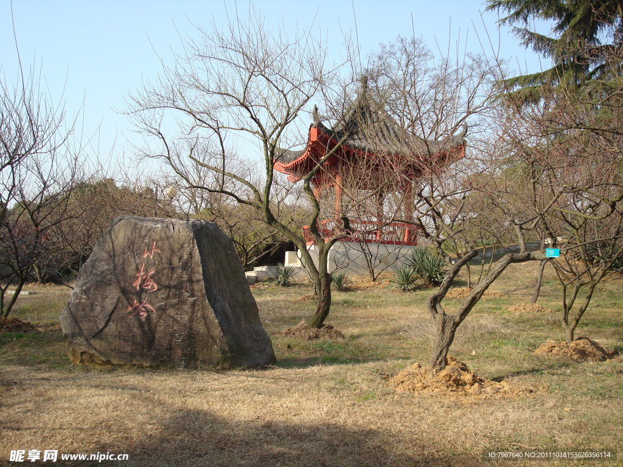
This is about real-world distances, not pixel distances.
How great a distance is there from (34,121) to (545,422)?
724 cm

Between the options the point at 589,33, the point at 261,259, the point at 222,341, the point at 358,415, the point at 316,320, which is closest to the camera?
the point at 358,415

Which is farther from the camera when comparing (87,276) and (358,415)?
(87,276)

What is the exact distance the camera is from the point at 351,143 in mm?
13648

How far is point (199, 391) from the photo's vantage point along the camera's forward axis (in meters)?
4.57

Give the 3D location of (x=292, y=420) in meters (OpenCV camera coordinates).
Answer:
(-0.15, 1.45, 3.91)

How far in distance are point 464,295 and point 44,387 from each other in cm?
1019

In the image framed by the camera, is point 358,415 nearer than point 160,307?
Yes

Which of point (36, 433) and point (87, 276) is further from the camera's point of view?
point (87, 276)

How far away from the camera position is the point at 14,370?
18.1 feet

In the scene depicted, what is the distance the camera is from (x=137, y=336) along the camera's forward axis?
5406mm

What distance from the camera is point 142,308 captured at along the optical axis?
17.8ft

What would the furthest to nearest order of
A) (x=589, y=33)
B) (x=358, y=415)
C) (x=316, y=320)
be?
(x=589, y=33), (x=316, y=320), (x=358, y=415)

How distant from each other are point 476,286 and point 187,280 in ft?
9.97

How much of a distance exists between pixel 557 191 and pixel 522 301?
4.27m

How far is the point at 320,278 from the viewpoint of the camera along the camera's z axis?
8578mm

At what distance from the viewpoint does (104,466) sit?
304cm

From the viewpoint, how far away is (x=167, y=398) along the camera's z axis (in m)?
4.34

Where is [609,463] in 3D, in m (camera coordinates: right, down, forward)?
(1.85, 1.42, 3.12)

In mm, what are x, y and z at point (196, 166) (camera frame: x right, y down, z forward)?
(-3108, -1822, 13664)

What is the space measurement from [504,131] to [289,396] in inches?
168

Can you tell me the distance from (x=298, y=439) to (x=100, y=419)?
1.48 m

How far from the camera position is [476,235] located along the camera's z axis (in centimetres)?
1318
